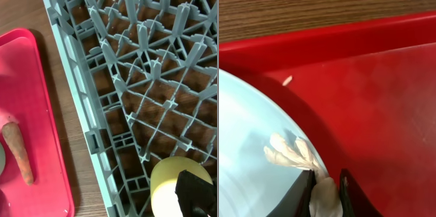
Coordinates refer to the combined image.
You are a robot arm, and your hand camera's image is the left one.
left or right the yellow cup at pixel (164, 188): right
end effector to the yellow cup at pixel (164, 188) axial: 7.1 centimetres
